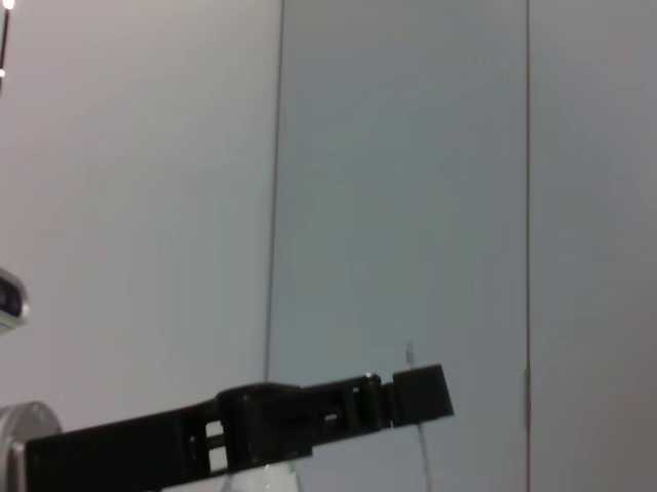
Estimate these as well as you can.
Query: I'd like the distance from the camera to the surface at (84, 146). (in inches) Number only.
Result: 29.8
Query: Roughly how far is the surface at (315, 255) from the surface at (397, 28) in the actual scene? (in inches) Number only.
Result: 11.3
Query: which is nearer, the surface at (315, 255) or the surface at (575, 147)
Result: surface at (575, 147)
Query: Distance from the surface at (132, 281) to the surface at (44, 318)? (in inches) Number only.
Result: 4.1
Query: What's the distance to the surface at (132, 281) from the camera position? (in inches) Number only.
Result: 30.2
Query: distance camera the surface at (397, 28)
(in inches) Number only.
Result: 28.1
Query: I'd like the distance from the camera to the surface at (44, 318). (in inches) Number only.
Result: 28.2
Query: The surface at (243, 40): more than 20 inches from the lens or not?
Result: Yes
